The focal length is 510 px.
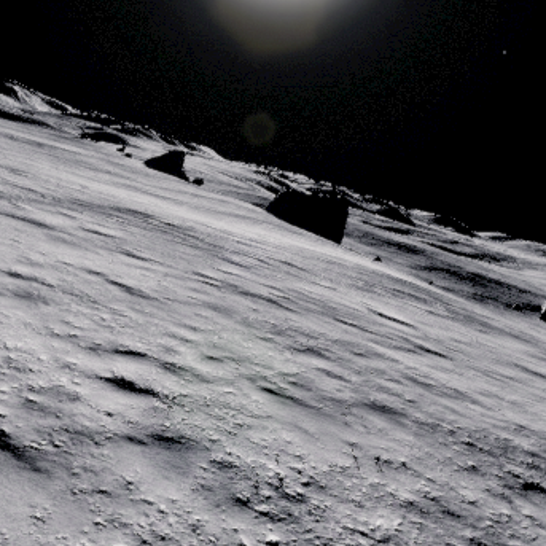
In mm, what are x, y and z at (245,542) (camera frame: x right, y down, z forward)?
(-238, 2118, 4561)

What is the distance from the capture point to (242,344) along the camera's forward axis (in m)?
9.44

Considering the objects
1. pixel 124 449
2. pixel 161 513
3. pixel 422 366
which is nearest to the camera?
pixel 161 513

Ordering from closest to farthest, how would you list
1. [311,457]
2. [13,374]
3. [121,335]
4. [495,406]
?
[13,374]
[311,457]
[121,335]
[495,406]

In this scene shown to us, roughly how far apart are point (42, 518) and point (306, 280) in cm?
1521

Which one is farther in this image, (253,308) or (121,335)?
(253,308)

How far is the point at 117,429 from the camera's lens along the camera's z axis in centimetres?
542

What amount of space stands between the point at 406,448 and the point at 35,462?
4.85 metres

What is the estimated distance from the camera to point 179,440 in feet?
18.4

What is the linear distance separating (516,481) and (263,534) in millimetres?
4588

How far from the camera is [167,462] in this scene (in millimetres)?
5192

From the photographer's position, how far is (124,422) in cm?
558

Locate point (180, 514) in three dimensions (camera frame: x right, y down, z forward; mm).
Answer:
(-778, 1937, 4577)

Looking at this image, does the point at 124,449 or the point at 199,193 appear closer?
the point at 124,449

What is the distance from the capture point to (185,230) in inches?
916

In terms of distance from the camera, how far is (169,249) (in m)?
16.5

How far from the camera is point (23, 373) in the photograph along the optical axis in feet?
19.2

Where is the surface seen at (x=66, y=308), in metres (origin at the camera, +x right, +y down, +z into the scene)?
(-3.36, 0.52, 8.31)

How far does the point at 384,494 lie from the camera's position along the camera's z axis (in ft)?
20.0

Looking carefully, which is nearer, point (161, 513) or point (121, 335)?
point (161, 513)

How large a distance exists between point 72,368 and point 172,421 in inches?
57.4

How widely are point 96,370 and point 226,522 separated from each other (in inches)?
107

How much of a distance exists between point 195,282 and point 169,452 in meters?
7.68
